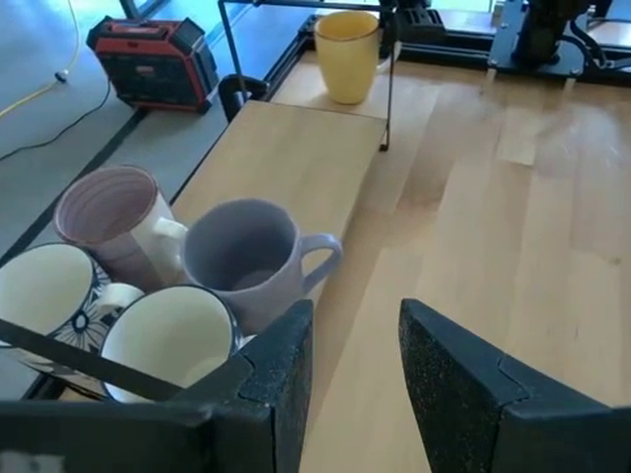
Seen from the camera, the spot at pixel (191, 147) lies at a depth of 193.1 cm.
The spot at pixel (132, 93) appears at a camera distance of 210.4 cm.
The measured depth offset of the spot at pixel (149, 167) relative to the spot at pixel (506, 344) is 148.4 cm.
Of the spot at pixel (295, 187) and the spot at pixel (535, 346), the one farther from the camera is the spot at pixel (295, 187).
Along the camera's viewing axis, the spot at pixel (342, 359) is 39.8 cm out.
